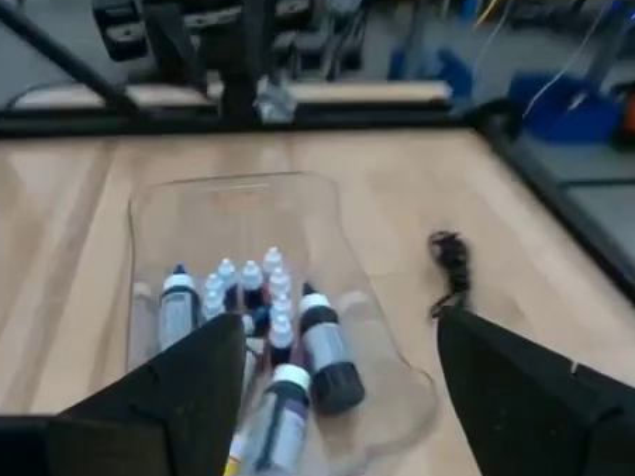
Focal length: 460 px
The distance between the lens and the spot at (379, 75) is 9 ft.
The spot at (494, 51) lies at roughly 11 ft from the camera.
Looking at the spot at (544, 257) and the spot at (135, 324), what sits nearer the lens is the spot at (135, 324).
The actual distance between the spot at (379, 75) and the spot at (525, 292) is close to 9 ft.
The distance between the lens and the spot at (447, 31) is 12 ft.
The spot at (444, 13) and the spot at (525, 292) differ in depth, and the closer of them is the spot at (525, 292).
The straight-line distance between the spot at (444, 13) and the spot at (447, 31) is 1 ft.
